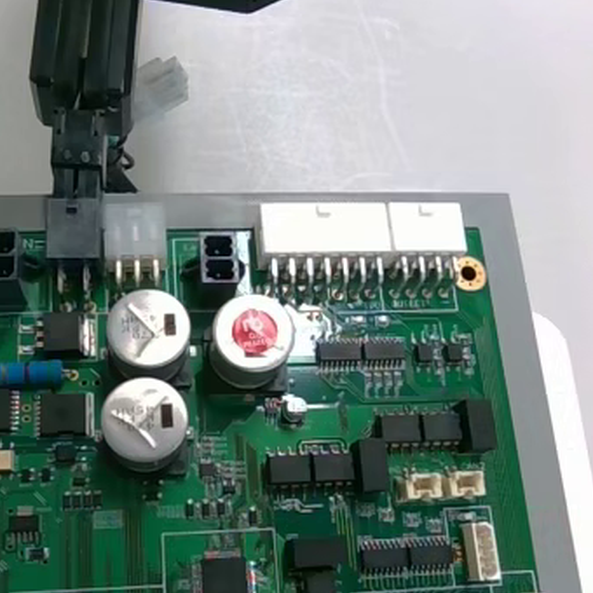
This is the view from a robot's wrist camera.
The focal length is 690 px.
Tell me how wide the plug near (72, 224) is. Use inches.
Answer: 0.5 in, roughly.
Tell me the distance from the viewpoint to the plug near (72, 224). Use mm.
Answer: It's about 152 mm away.
